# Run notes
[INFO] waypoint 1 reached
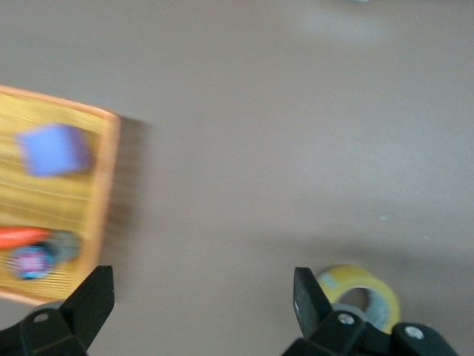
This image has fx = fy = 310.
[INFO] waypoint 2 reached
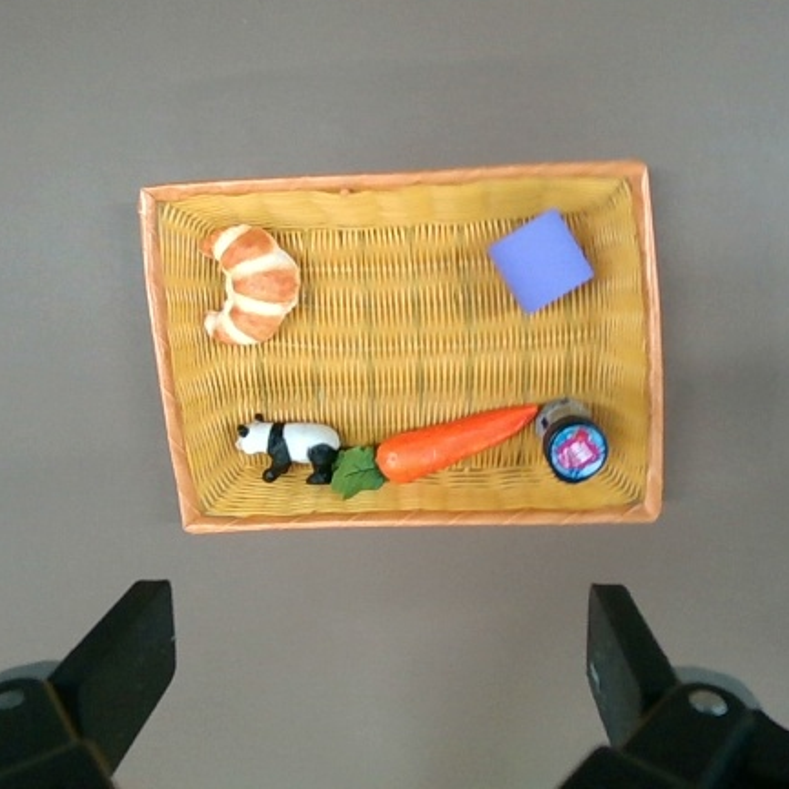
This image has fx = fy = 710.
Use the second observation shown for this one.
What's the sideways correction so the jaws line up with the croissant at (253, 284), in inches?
Roughly 5.0 inches left for the croissant at (253, 284).
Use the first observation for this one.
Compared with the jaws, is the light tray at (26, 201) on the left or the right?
Left for the light tray at (26, 201).
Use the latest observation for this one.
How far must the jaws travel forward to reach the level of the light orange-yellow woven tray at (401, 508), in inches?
Approximately 16.6 inches.
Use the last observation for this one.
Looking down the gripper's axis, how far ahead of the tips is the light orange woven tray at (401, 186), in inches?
Estimated 15.7 inches.
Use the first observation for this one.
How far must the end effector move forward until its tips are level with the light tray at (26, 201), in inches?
The light tray at (26, 201) is 12.1 inches ahead.
